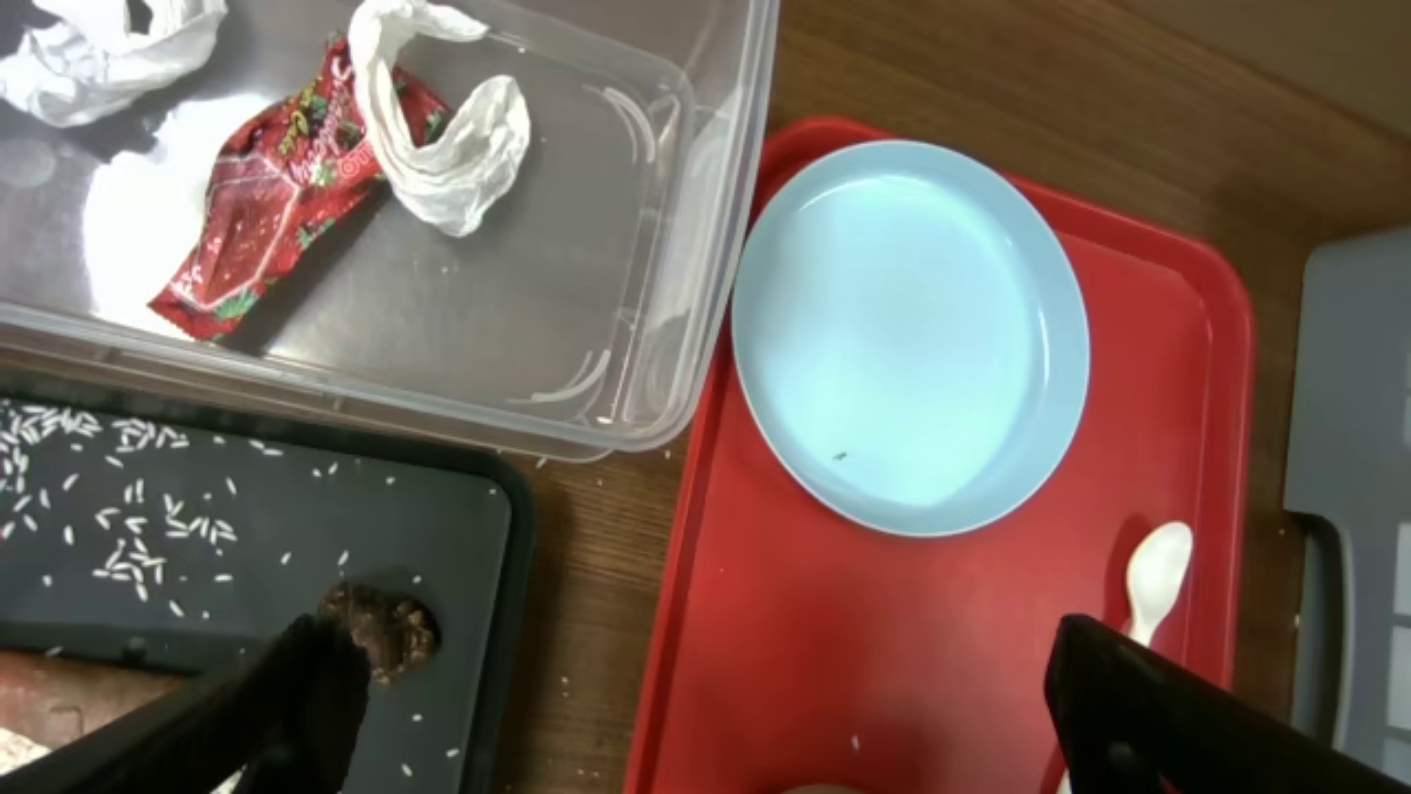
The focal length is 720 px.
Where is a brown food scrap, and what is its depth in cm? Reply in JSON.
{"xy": [389, 620], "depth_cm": 26.6}
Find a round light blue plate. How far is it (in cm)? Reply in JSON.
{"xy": [909, 329], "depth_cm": 34.9}
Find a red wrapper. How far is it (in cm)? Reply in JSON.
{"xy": [296, 173], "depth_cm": 27.2}
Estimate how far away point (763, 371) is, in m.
0.326
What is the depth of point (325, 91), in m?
0.278
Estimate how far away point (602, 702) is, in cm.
29.9
